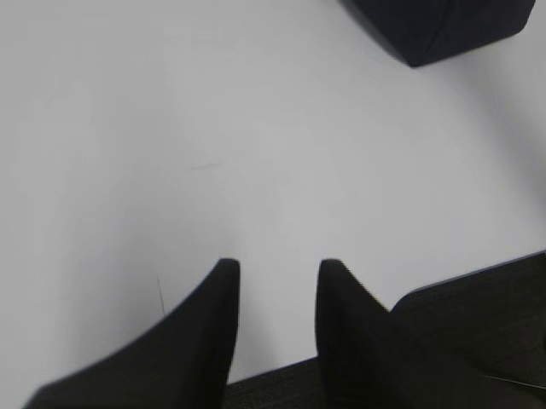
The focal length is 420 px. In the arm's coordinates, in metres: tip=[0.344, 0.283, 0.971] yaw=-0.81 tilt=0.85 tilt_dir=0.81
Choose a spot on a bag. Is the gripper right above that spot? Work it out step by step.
Bag: pixel (444, 25)
Where the gripper would land: (293, 368)
Gap right in the picture ≈ 0.148 m
Gap up in the picture ≈ 0.296 m
Picture right, in the arm's axes = (cos(yaw), sin(yaw)) = (cos(-0.81), sin(-0.81)) = (0.689, -0.724)
Picture up, in the arm's axes = (-sin(yaw), cos(yaw)) = (0.724, 0.689)
Move = gap right × picture right + gap up × picture up = 0.148 × (0.689, -0.724) + 0.296 × (0.724, 0.689) = (0.316, 0.097) m
New position = tip + move = (0.344, 0.283) + (0.316, 0.097) = (0.660, 0.380) m
Length of the move = √(0.316² + 0.097²) = 0.331 m
Lined up (within 0.02 m)? 0.331 ≥ 0.02, so no
